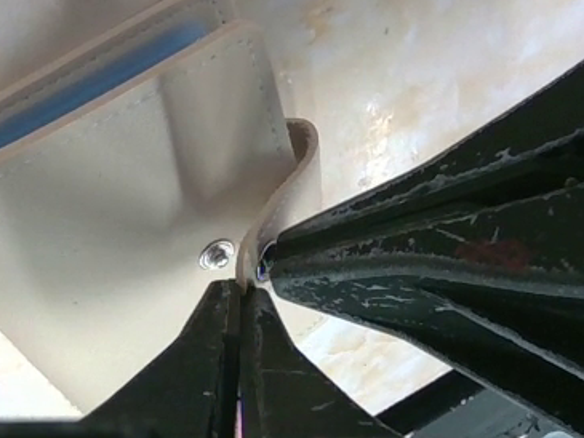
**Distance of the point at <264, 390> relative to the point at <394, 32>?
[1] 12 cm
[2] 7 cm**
[1] 12 cm

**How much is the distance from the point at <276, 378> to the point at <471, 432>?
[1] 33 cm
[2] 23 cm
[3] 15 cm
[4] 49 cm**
[1] 33 cm

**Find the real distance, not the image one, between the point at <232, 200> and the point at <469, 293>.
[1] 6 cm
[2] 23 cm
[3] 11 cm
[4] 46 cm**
[1] 6 cm

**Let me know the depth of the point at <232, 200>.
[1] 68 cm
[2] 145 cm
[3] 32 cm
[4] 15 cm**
[4] 15 cm

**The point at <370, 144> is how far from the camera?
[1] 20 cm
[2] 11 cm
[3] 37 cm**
[1] 20 cm

